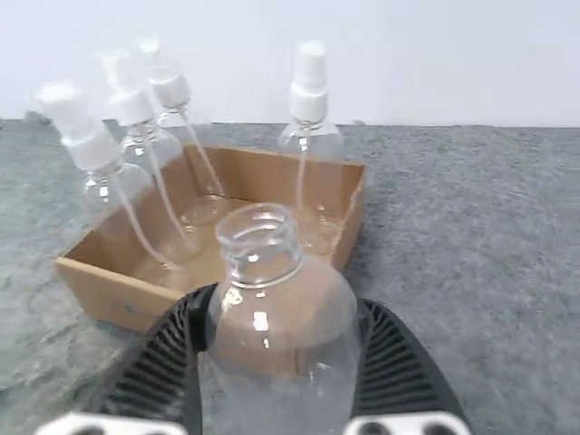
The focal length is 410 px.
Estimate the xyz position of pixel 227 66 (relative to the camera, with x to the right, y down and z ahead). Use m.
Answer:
(-0.076, -0.162, 0.436)

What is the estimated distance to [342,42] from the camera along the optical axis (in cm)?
41.1

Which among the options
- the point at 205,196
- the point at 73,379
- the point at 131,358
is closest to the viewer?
the point at 131,358

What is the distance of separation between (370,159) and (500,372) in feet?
0.715

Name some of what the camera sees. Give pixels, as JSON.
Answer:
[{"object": "clear open-necked bottle", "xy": [275, 313]}]

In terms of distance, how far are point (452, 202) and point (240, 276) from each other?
0.866 feet

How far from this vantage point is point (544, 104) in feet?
1.325

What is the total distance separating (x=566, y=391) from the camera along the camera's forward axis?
0.214m

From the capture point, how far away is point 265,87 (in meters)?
0.453

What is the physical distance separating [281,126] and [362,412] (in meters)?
0.434

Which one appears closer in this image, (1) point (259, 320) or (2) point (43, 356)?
(1) point (259, 320)

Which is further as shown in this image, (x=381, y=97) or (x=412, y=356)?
(x=381, y=97)

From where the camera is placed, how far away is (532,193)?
13.07 inches

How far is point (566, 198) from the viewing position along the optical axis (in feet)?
1.062

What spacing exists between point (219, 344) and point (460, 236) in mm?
238

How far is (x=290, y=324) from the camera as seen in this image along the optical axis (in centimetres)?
10.5

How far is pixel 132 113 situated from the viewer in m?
0.251

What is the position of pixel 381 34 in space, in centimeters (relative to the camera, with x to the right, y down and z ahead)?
(8.2, -18.0, 40.1)
